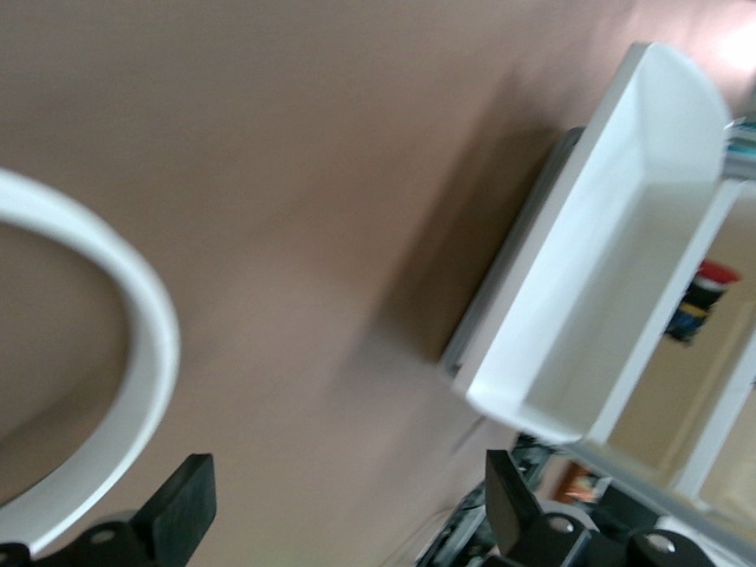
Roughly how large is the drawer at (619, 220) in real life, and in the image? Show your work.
True span ≈ 30.7 cm
Edges: (510, 425), (699, 71)
Apparent span = √((699 - 510)² + (425 - 71)²) = 401 px
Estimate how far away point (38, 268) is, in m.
0.163
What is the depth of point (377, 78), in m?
0.244
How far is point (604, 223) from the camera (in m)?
0.408
